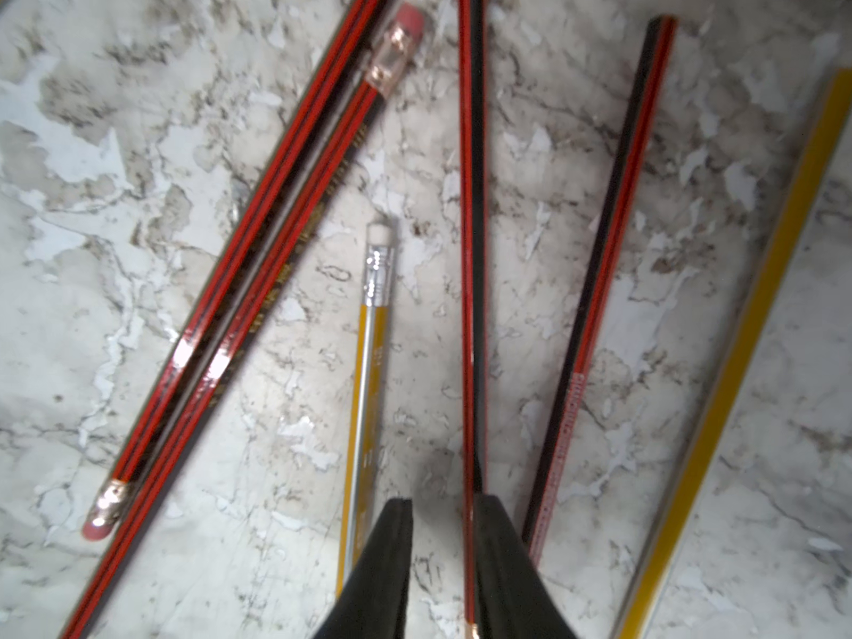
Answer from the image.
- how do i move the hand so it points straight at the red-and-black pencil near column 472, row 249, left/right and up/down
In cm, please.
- 0.9 cm to the right; 6.1 cm up
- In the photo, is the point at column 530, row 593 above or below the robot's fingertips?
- below
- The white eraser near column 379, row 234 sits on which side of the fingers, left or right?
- left
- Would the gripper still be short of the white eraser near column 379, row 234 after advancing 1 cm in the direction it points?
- yes
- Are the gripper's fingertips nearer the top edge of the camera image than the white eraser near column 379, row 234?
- no
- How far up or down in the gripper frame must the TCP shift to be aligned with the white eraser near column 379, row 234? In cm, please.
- 6.5 cm up
